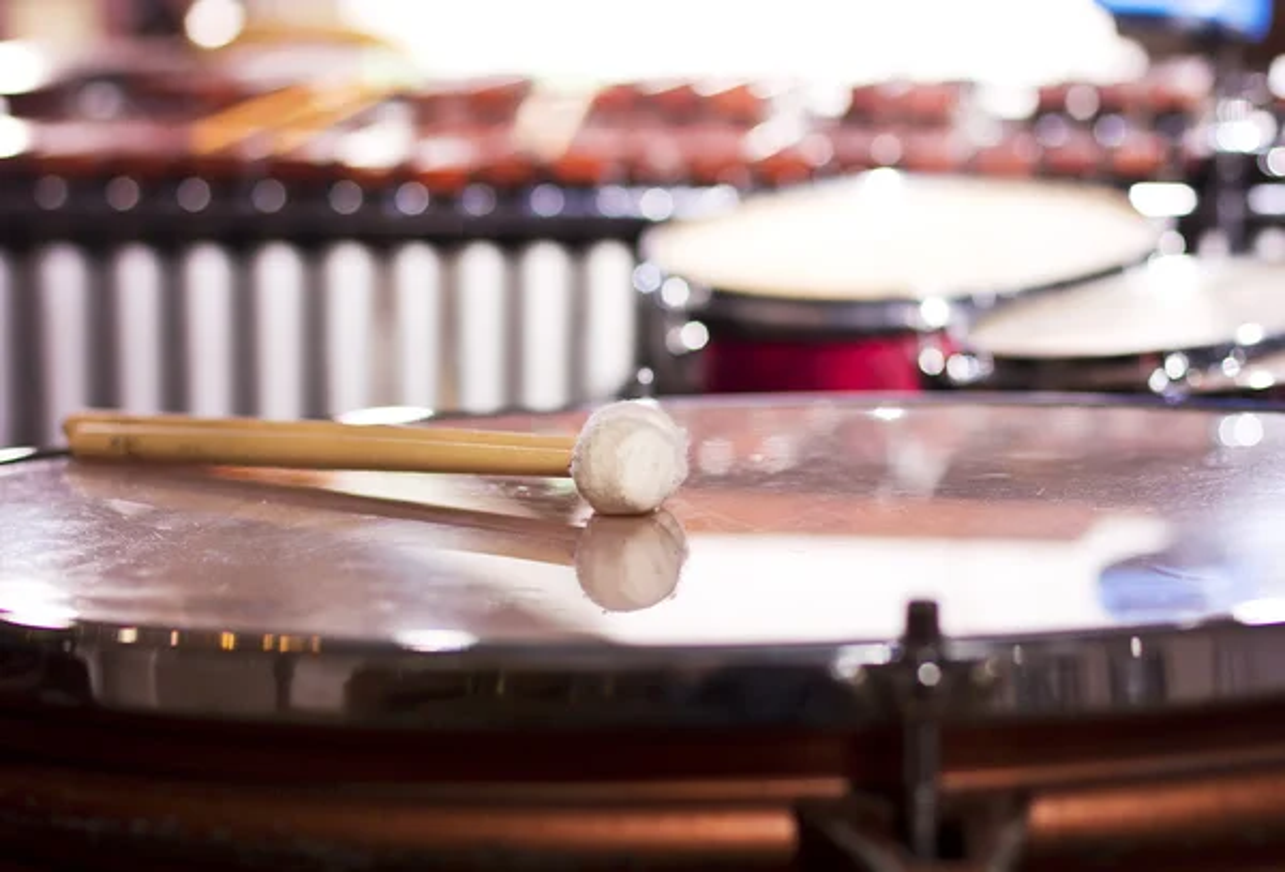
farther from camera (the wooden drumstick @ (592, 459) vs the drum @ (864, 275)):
The drum.
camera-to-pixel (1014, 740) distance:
787 mm.
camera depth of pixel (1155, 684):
776 mm.
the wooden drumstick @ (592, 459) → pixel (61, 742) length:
225 mm.
